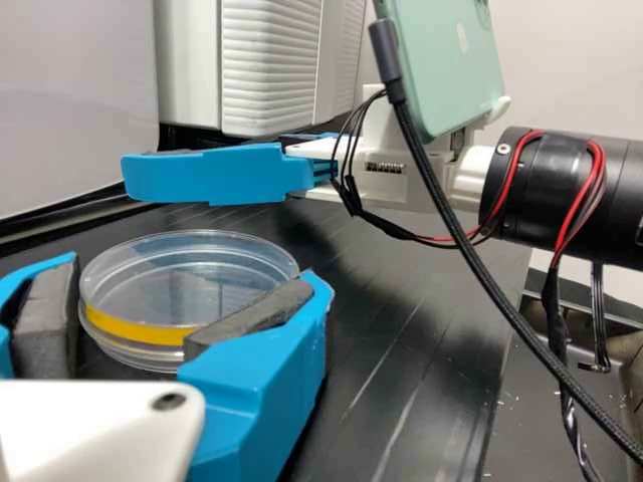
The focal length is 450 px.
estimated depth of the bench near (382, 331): 0.201 metres
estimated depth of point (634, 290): 0.546 metres
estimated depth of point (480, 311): 0.225 metres
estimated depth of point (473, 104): 0.193 metres
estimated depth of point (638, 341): 0.439 metres
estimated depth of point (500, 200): 0.193 metres
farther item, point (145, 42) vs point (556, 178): point (145, 42)
